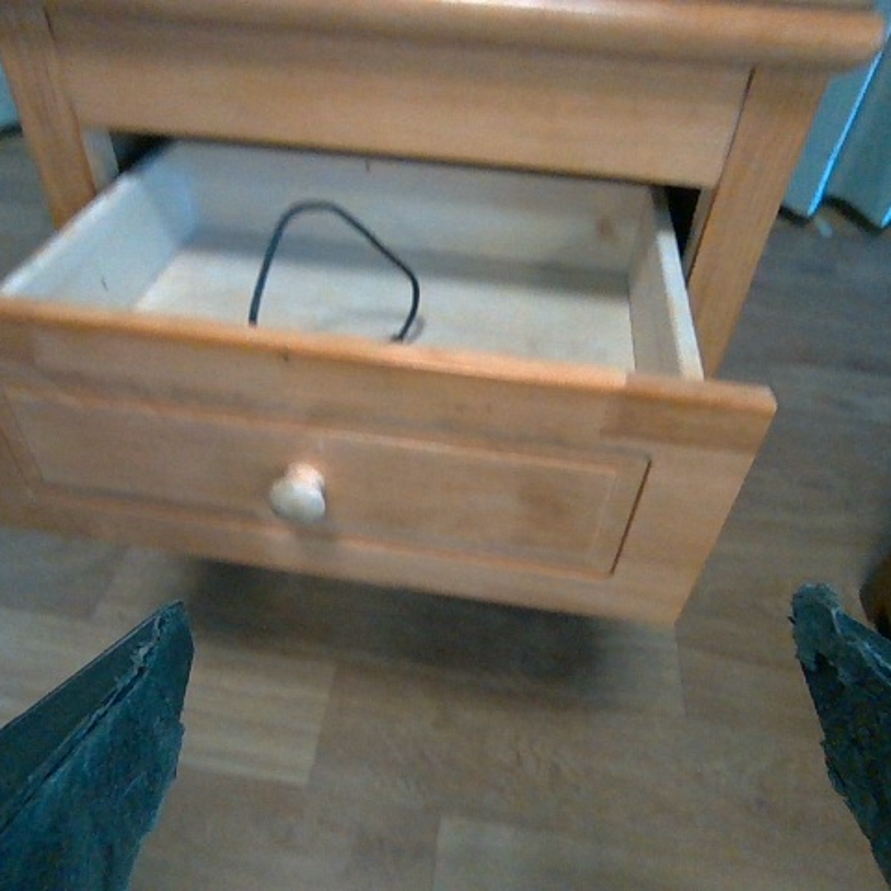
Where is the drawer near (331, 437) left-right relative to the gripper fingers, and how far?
left by 4.7 cm
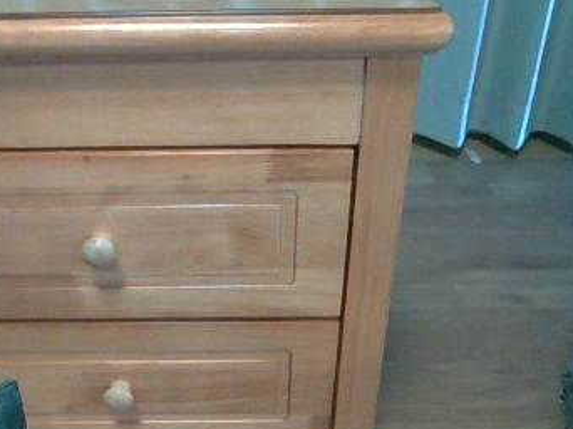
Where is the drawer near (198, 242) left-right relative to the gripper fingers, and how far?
left by 3.3 cm
